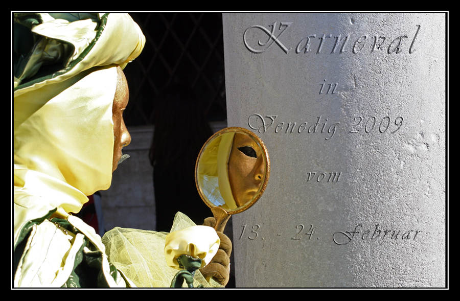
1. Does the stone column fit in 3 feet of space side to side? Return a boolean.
True
